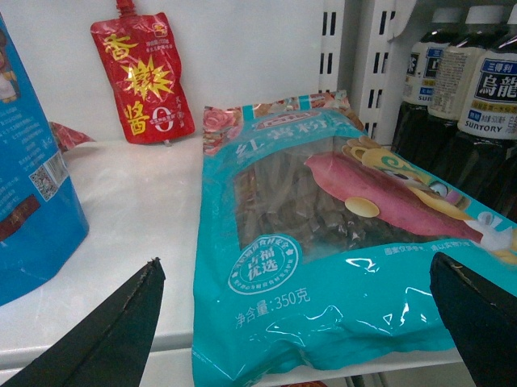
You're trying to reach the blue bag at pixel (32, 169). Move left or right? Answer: left
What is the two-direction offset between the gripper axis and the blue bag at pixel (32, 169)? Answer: left: 16 centimeters, then down: 2 centimeters
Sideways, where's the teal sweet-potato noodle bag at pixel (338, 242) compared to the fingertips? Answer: right: 3 centimeters
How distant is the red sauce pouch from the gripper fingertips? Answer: 39 centimeters
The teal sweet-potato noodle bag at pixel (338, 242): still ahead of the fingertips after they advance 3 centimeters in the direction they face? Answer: yes
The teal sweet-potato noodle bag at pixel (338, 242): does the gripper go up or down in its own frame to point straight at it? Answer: down
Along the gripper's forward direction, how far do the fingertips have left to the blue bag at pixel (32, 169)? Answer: 12 centimeters
